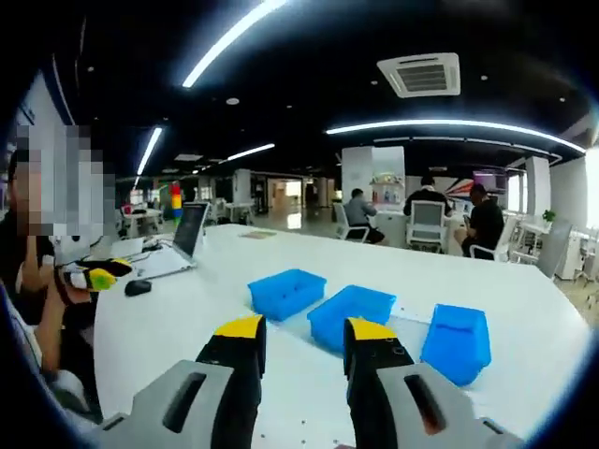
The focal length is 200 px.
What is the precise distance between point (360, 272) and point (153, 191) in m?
6.109

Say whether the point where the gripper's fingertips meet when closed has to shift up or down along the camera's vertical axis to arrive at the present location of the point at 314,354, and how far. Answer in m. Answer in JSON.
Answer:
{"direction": "down", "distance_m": 0.168}

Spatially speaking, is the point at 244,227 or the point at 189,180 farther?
the point at 189,180

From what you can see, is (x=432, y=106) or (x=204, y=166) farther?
(x=204, y=166)

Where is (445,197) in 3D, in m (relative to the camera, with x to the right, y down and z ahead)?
(1.753, -0.353, 1.989)

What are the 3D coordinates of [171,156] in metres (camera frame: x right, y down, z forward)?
(-3.809, -2.008, 4.527)

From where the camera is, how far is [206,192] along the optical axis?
16.288ft

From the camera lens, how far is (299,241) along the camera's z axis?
3.773ft

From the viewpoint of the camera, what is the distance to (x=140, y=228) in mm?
4181

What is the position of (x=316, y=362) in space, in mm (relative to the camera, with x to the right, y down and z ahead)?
(21, 226, 272)

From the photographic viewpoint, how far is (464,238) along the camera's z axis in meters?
1.592

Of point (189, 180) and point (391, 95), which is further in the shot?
point (189, 180)

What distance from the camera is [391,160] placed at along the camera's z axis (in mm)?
3621

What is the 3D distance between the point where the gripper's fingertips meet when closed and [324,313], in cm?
26.6

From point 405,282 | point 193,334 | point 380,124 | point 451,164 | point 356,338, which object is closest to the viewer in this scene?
point 356,338

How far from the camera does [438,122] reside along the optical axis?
2.644 m

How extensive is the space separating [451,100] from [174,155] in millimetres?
6527

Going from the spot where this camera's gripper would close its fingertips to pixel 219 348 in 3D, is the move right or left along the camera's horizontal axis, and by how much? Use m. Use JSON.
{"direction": "left", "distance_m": 0.047}

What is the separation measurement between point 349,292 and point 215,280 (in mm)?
430

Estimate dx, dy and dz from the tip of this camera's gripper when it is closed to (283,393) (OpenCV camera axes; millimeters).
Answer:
(-41, 182, 77)

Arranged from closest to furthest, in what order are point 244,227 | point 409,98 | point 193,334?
point 193,334 → point 244,227 → point 409,98

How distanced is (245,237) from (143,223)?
5092 millimetres

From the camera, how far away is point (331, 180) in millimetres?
4708

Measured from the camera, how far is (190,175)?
15.920 feet

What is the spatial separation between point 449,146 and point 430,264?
16.611 ft

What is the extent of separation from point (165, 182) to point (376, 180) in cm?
565.9

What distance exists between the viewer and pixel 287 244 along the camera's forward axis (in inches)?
43.06
